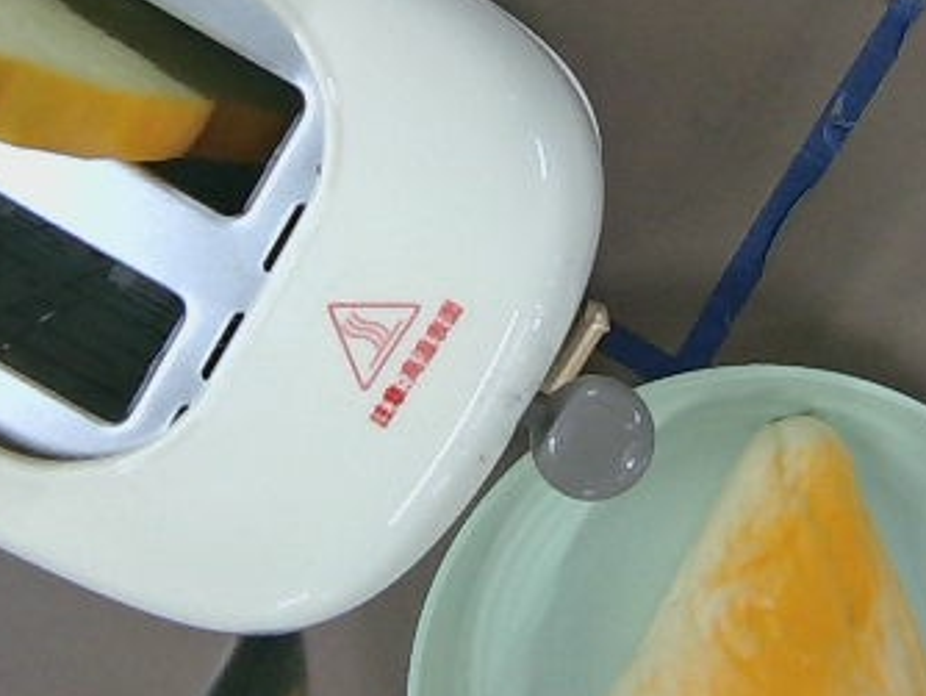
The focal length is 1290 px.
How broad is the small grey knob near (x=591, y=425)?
~2.3 cm

